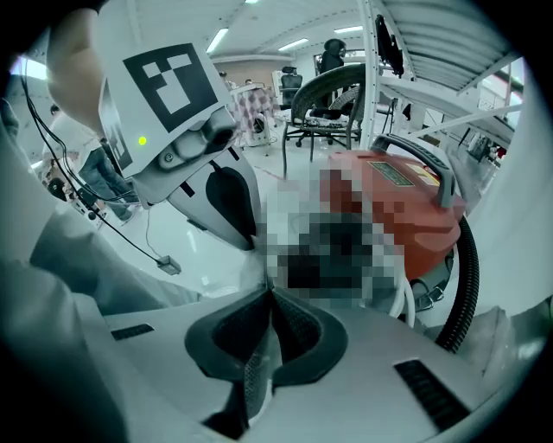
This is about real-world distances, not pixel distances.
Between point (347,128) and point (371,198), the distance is 23.7 inches.
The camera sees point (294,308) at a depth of 2.9 inches.
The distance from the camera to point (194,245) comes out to 27.5 inches.
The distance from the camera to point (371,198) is 4.2 inches.
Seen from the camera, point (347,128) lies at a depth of 19.2 inches.
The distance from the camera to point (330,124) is 20.2 inches.
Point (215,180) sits 4.8 inches from the camera.
